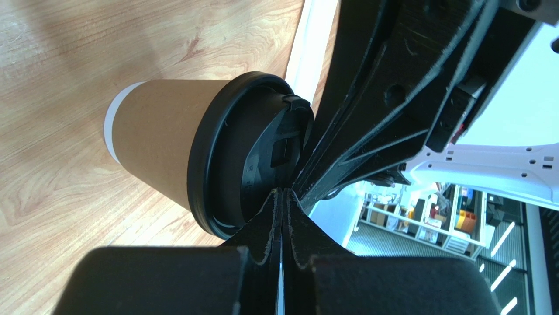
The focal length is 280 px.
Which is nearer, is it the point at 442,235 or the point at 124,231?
the point at 124,231

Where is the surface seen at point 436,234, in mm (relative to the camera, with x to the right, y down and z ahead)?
(2131, 1038, 3931)

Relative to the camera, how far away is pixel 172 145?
127 mm

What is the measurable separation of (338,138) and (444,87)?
4.9 cm

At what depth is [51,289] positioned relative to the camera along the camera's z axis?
0.533 ft

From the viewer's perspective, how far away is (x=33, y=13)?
0.413 ft

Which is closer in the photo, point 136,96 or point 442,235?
point 136,96

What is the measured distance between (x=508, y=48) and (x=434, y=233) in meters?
4.458

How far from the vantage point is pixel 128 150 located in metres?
0.152

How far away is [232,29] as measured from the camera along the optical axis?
23.8 cm

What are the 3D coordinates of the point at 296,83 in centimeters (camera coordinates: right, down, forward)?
(1.6, -9.5, 35.5)

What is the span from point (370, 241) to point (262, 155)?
4.262 meters

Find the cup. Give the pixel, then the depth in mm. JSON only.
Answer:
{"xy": [160, 134], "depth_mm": 133}

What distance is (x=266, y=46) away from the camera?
0.288m

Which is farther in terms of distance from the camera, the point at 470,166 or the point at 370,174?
the point at 470,166

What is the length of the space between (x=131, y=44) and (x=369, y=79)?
0.459ft

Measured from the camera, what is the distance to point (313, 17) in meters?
0.349

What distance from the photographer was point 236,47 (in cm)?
25.0
